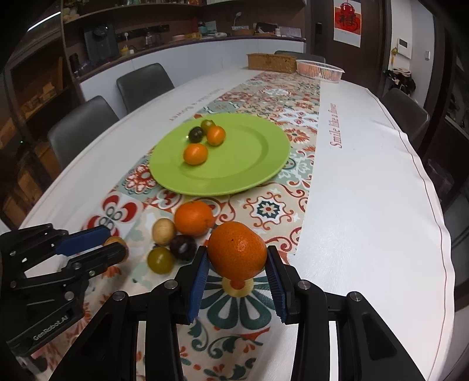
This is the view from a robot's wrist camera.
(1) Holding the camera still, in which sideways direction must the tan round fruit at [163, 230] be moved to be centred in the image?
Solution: Right
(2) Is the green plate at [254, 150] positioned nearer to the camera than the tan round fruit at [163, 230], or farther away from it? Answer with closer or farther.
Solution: Farther
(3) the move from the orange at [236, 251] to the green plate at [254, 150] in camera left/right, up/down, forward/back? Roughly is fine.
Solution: Right 3 centimeters; up 11 centimeters; forward 17 centimeters
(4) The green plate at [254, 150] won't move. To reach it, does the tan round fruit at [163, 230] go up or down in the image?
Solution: Up
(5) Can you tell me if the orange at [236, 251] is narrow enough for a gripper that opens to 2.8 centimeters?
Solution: No
